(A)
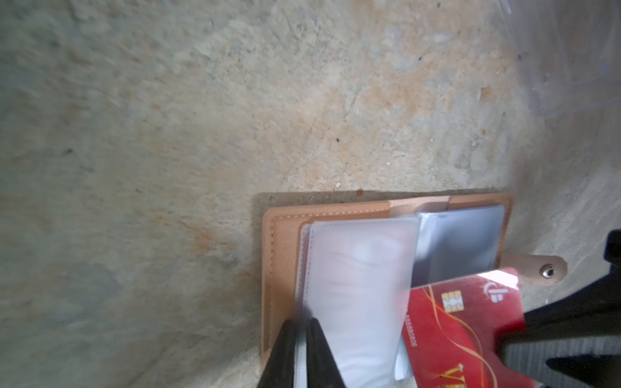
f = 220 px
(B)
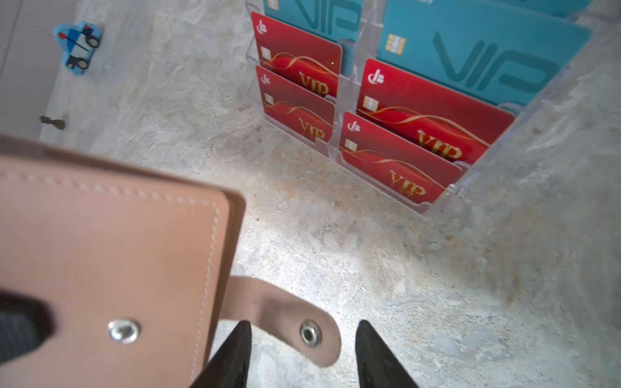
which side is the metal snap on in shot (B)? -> Left.
